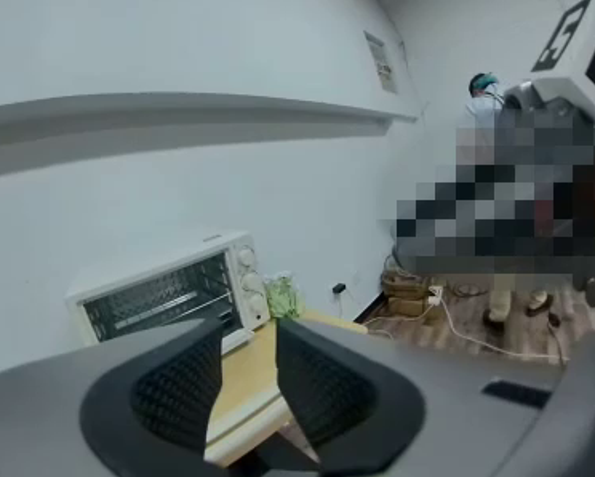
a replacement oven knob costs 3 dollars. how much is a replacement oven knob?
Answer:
3 dollars
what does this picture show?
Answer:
a gripper's view of a white toaster oven by a white wall, with a person standing in the background.
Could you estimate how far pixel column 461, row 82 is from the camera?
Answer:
81.4 inches
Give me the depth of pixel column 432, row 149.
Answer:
98.5 inches
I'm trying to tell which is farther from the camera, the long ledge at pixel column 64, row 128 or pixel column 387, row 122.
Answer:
pixel column 387, row 122
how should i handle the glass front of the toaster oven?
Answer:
move it gently by its handle and avoid knocking the glass, since it could crack.
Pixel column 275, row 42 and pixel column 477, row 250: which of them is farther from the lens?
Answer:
pixel column 275, row 42
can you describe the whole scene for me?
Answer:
dark gripper fingers are in the foreground, pointing toward a light wooden surface and a white toaster oven against a white wall. something green and leafy-looking sits beside the oven. further back, a person stands on a wood-look floor with cables around, and part of the view is pixelated.
